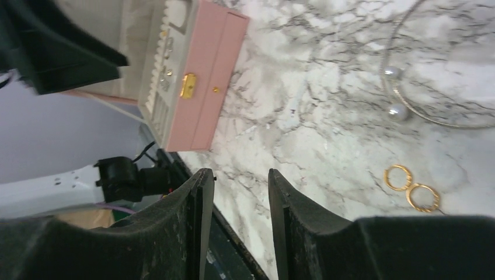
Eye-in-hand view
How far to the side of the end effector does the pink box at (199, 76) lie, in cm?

Left: 6.6 cm.

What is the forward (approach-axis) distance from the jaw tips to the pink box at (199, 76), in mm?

226 mm.

